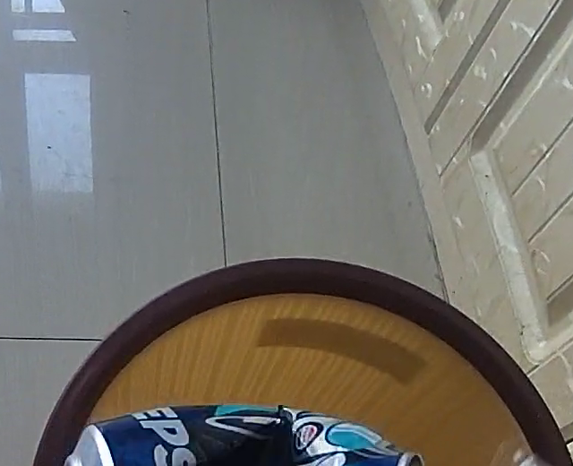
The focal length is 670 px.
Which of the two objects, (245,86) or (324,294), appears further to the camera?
(245,86)

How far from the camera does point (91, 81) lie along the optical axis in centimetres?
72.8

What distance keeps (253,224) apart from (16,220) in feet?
0.76

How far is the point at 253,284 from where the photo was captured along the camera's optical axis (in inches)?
12.07

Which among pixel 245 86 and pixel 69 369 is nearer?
pixel 69 369

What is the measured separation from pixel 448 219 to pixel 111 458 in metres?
0.56

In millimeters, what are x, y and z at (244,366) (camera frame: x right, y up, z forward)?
(-23, -73, 359)

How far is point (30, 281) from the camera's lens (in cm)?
56.4

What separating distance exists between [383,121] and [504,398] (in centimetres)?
52.6

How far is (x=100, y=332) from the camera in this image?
55.1cm

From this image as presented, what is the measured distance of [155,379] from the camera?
30.2cm

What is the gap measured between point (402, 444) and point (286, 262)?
15.0 centimetres

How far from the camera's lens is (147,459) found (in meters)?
0.12

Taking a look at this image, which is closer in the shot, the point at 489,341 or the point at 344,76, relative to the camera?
the point at 489,341

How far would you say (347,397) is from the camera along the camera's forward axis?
1.279ft

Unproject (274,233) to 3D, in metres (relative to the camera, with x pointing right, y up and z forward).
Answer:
(-0.012, 0.000, 0.658)

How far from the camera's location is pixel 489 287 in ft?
1.85

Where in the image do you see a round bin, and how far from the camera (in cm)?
(329, 283), 31.8 cm
